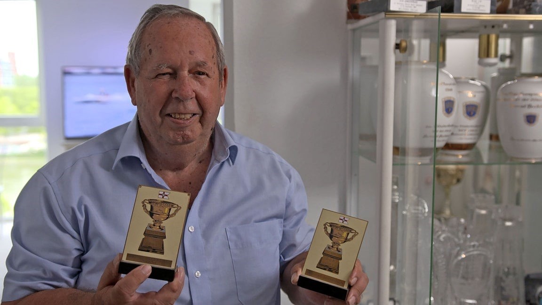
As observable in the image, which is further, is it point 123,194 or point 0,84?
point 0,84

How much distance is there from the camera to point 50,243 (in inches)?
46.3

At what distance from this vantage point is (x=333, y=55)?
5.77ft

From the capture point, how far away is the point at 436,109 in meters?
1.34

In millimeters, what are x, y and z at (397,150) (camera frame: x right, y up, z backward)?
(340, 6, -1446)

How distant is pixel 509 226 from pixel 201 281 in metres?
1.09

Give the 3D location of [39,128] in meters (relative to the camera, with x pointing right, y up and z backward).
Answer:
(-2.57, 0.27, -5.99)

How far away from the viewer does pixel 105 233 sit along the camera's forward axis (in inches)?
47.0

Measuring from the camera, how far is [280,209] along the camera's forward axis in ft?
4.53

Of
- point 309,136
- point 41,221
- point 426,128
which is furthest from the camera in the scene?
point 309,136

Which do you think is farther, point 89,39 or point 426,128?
point 89,39

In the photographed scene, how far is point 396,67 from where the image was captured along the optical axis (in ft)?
4.62

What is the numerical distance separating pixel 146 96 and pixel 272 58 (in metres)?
0.62

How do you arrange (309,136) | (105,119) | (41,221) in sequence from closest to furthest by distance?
(41,221) < (309,136) < (105,119)

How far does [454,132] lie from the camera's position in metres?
1.55

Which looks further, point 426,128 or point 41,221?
point 426,128

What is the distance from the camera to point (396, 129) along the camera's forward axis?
1.43 metres

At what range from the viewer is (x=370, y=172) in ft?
5.09

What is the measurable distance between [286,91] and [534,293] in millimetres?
1022

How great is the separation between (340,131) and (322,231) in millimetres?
692

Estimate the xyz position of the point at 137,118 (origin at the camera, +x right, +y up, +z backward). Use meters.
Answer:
(-0.33, 0.08, -1.32)

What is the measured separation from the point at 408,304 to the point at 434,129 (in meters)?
0.50

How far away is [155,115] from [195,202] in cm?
23
